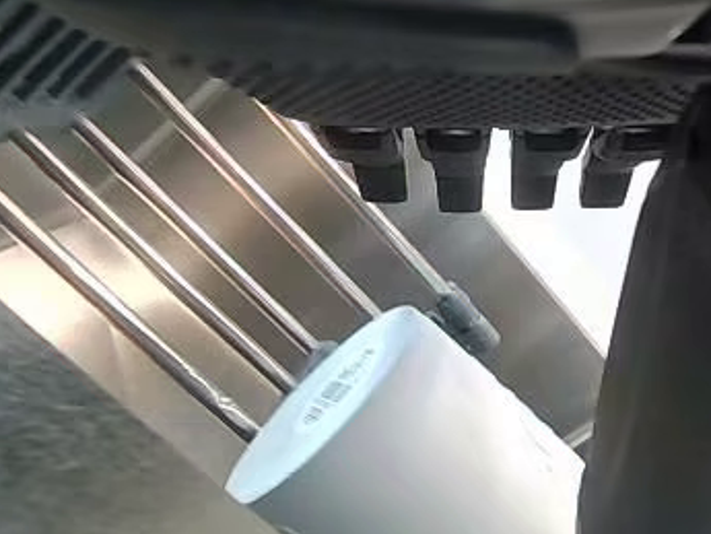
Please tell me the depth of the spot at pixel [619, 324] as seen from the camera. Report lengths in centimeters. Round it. The camera is 6 cm from the spot at pixel [619, 324].
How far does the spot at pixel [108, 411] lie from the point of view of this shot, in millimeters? Depth: 102 mm.
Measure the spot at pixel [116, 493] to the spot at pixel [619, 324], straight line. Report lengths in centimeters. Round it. It's about 7 cm.
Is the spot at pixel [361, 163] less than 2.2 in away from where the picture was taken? No.
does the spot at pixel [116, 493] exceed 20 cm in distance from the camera No.
